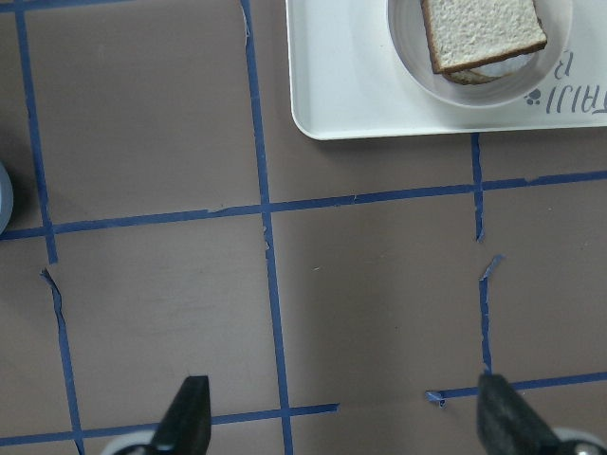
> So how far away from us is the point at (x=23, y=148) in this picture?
approx. 47.3 cm
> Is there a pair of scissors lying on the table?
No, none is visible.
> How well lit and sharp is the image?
The scene is evenly lit and mostly clear, though the gripper parts at the bottom edge look blurry.
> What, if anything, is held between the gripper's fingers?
Nothing
